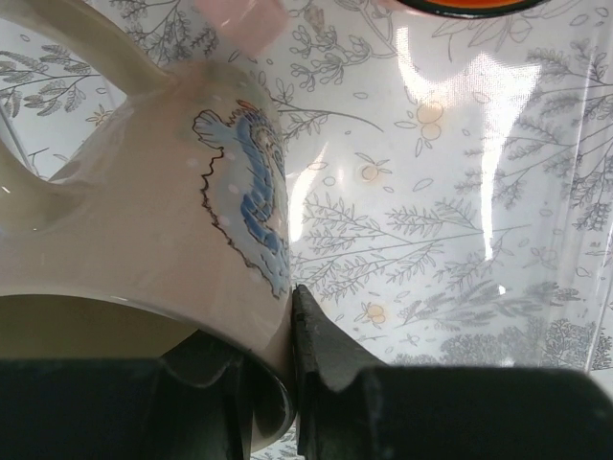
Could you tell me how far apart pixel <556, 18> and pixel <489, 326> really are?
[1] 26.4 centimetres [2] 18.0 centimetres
[2] 18.0 centimetres
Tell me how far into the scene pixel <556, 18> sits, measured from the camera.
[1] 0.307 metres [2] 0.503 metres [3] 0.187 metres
[3] 0.187 metres
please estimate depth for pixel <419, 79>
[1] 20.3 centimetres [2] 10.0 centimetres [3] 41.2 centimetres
[1] 20.3 centimetres
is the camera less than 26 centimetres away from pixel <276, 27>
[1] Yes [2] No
[1] Yes
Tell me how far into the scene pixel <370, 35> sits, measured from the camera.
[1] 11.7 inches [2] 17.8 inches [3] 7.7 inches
[3] 7.7 inches
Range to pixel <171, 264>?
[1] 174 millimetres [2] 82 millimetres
[2] 82 millimetres
